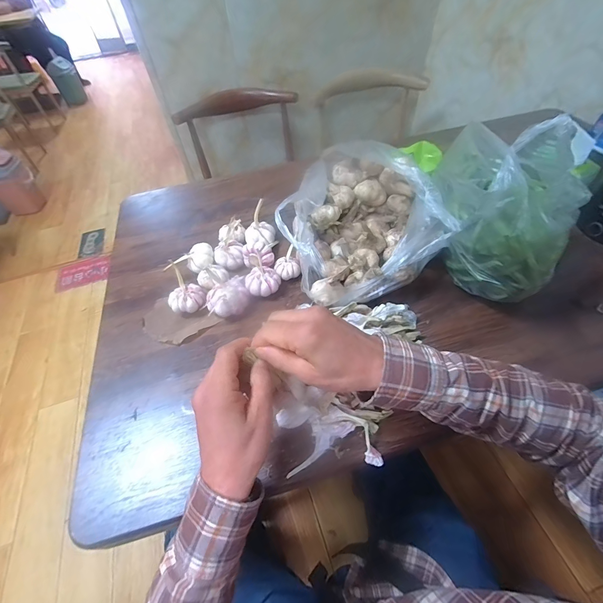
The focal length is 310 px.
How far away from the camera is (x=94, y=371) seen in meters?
0.460

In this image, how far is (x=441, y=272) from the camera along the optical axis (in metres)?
0.532

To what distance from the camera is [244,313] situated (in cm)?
50.1

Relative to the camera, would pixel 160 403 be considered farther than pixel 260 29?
No

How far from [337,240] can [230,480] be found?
1.322 ft

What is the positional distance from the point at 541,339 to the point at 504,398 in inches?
9.05

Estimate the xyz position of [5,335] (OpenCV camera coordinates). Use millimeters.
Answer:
(-1400, 161, 1463)

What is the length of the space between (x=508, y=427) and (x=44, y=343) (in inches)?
69.84

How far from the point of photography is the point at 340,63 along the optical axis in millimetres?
1268

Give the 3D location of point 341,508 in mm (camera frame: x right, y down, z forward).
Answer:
(121, 628, 942)

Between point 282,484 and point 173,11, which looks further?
point 173,11

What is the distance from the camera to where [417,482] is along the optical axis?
0.527 metres

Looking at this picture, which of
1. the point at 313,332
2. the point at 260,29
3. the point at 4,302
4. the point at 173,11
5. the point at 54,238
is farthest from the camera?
the point at 54,238

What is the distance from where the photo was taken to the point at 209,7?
101.5 cm

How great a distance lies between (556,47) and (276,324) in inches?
48.73

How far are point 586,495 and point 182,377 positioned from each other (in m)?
0.452

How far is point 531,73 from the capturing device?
38.67 inches

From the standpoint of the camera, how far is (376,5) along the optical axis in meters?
1.136

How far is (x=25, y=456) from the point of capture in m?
1.094

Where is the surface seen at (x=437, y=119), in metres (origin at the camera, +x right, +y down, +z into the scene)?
(0.619, -0.828, 1.408)

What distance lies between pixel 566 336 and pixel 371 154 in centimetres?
39.8

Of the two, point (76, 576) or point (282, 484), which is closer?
point (282, 484)

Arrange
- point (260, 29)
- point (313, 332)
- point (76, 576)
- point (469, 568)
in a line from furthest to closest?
point (260, 29) → point (76, 576) → point (469, 568) → point (313, 332)
